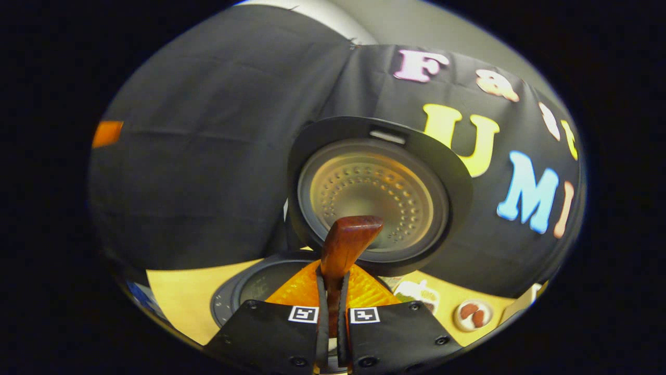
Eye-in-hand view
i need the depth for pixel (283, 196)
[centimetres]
92.4
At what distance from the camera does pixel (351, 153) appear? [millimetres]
175
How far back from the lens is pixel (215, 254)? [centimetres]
60.0
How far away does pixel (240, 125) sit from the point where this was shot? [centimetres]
66.1
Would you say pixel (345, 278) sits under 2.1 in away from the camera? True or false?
false
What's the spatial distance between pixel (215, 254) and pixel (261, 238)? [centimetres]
29.0
